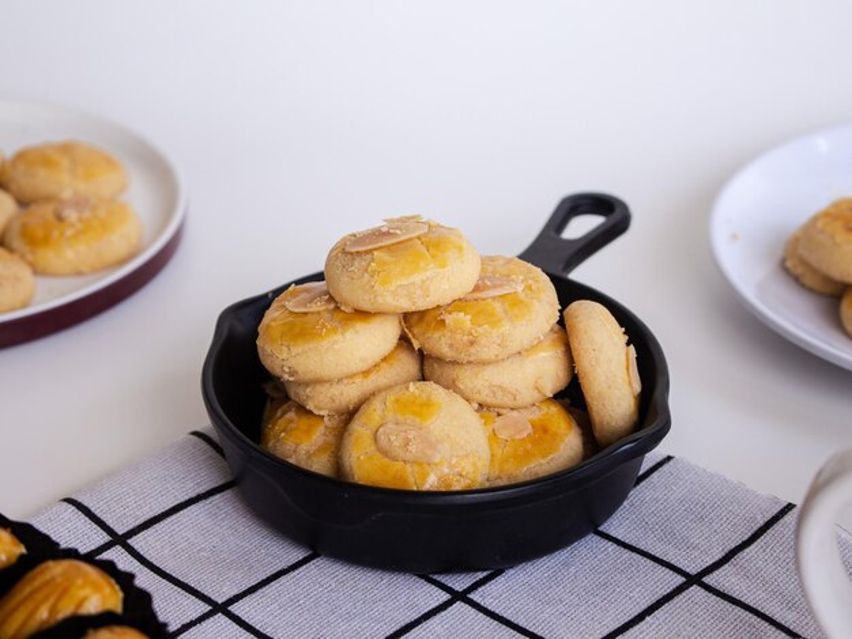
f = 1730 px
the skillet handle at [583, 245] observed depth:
25.0 in
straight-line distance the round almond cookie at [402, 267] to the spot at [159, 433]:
5.8 in
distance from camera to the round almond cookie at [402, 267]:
21.0 in
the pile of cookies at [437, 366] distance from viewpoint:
21.7 in
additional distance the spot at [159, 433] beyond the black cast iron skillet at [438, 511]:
5.5 in
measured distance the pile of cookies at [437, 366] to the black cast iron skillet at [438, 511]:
2.7 in
